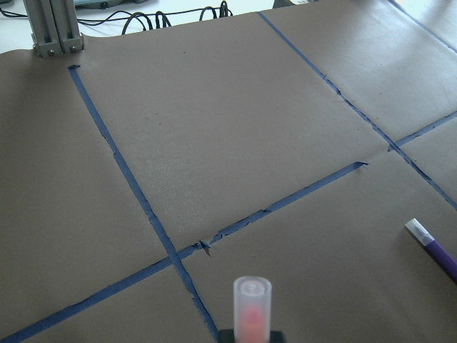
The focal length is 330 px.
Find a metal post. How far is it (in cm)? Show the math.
Position in the image: (54, 28)
Endpoints: (32, 30), (77, 19)
Apparent size = sqrt((77 - 32)^2 + (30 - 19)^2) = 46 px
Real size ≈ 6.3 cm
Depth = focal length * real size / apparent size = 330 * 6.3 / 46 = 45.2 cm
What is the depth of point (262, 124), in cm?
51.3
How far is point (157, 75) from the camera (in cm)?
53.4
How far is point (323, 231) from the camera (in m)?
0.422
